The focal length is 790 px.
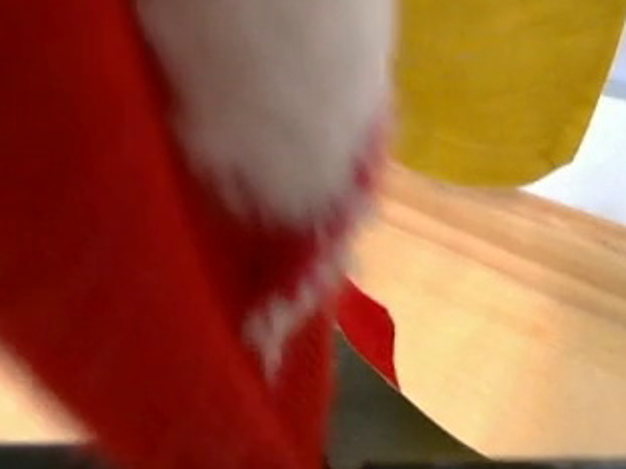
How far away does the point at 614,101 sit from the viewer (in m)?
0.45

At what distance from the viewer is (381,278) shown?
1.247 ft

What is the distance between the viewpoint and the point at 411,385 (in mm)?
344

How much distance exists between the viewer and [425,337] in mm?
358

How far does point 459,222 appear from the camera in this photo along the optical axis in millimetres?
365

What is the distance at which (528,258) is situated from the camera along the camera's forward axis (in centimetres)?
35.6

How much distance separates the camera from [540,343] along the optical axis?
13.76 inches

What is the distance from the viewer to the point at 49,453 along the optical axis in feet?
0.12

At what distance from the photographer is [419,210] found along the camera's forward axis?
376 mm
